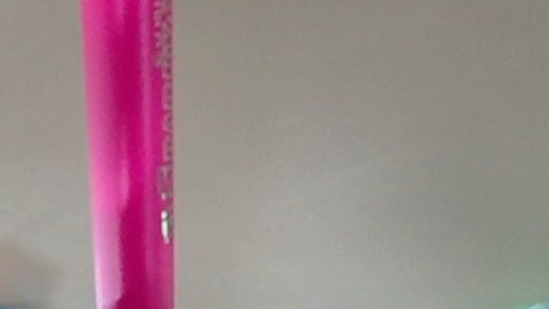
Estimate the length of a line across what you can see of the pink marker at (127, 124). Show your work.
Actual size ≈ 1.4 cm
Opposite edges: (88, 125), (171, 124)
Size in the image = √((171 - 88)² + (125 - 124)²) = 83 px
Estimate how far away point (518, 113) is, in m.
0.370
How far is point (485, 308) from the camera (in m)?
0.559
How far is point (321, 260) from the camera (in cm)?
53.5
